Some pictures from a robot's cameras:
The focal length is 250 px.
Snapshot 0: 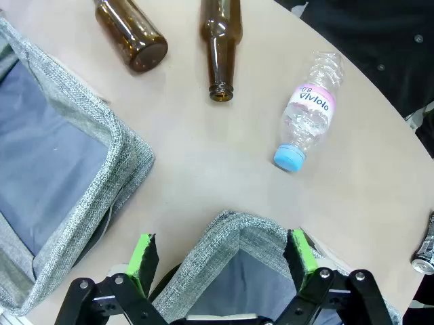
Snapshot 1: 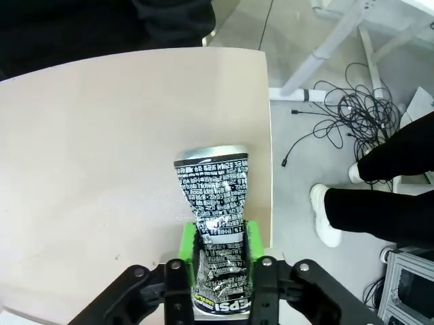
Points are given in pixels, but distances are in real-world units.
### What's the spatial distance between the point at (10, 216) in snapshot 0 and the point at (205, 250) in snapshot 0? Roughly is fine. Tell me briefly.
249 millimetres or so.

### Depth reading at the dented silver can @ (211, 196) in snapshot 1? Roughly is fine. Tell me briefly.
Close to 134 millimetres.

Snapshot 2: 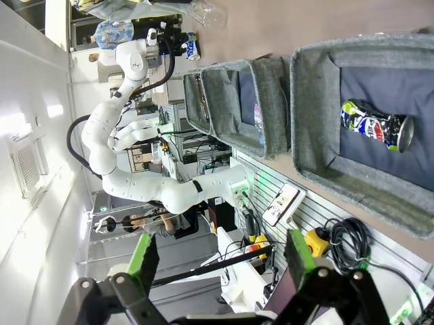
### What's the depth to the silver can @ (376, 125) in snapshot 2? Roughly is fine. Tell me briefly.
The depth is 278 millimetres.

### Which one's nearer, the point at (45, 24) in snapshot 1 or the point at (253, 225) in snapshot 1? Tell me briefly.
The nearer one is the point at (253, 225) in snapshot 1.

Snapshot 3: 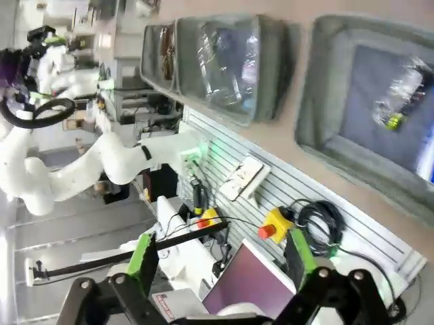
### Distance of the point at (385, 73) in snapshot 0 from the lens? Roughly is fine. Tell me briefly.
I'd estimate 328 millimetres.

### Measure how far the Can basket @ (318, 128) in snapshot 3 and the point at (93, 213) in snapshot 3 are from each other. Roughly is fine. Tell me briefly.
I'd say 3954 millimetres.

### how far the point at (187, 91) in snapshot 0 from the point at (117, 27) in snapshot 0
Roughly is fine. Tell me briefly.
118 millimetres

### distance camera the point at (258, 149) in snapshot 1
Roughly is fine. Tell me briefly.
The depth is 192 millimetres.

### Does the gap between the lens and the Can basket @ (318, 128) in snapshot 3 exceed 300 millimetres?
Yes.

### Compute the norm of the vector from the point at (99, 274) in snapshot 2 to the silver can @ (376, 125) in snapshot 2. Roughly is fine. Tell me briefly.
Best guess: 4033 millimetres.

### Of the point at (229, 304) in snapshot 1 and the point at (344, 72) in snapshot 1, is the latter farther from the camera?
Yes.

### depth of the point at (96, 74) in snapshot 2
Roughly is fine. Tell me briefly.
It's 4765 millimetres away.

